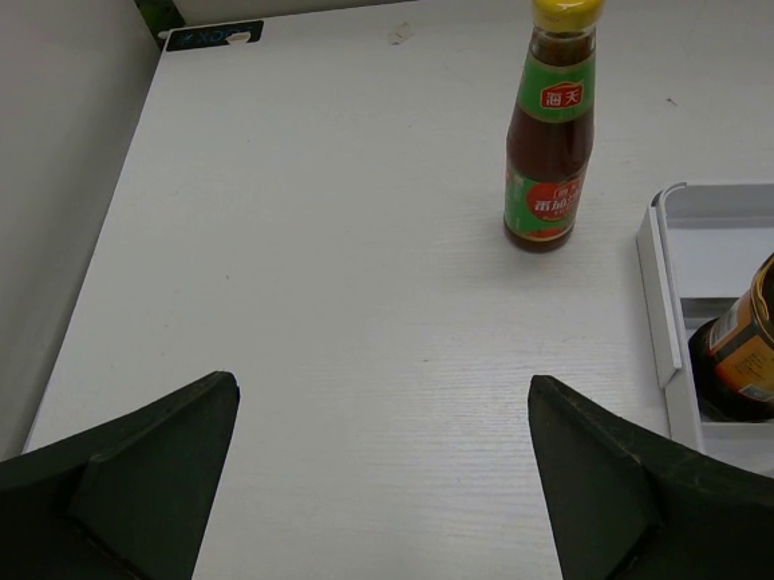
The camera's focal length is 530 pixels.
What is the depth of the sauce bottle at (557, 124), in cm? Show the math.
Physical span ≈ 4.6 cm
Edge pixels: (512, 121), (592, 127)
Span in pixels = √((592 − 512)² + (127 − 121)²) = 80 px
Depth = focal length × physical span / span in pixels = 530 × 4.6 / 80 = 30.5 cm
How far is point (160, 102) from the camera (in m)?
0.541
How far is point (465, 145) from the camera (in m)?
0.456
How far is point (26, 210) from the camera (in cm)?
45.2
